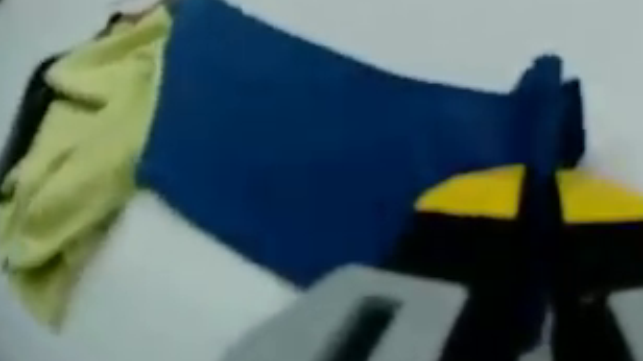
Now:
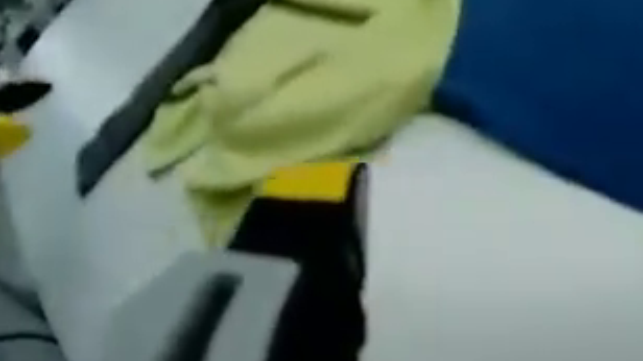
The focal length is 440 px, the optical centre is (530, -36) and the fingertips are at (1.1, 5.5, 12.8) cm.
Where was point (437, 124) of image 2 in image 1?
[148, 198]
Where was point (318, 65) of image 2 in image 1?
[71, 156]
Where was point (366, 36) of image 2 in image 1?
[101, 125]
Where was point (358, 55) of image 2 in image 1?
[93, 144]
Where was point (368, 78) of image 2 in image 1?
[96, 165]
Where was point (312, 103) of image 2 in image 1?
[64, 189]
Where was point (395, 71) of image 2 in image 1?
[111, 158]
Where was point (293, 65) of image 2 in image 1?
[54, 159]
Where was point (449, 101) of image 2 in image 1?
[150, 180]
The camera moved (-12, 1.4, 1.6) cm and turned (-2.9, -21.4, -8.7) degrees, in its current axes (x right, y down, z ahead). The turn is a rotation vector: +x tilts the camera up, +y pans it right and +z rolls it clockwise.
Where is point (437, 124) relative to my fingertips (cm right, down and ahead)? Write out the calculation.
Same point in image 1: (148, 198)
Lens distortion: too large to triangulate
Depth by eye ≈ 21.1 cm
Right of the camera ≈ -4.8 cm
Down from the camera ≈ 8.2 cm
From the fingertips = (right, down, depth) − fingertips = (-4.8, 8.2, 21.1) − (1.1, 5.5, 12.8) = (-5.9, 2.7, 8.3) cm
Would the fingertips close on that exact spot? no
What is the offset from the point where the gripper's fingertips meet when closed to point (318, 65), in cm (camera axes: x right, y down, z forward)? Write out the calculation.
Same point in image 1: (71, 156)
Lens distortion: too large to triangulate
Depth by eye ≈ 23.9 cm
Right of the camera ≈ -12.8 cm
Down from the camera ≈ 6.1 cm
From the fingertips = (right, down, depth) − fingertips = (-12.8, 6.1, 23.9) − (1.1, 5.5, 12.8) = (-13.9, 0.6, 11.1) cm
Would the fingertips close on that exact spot? no
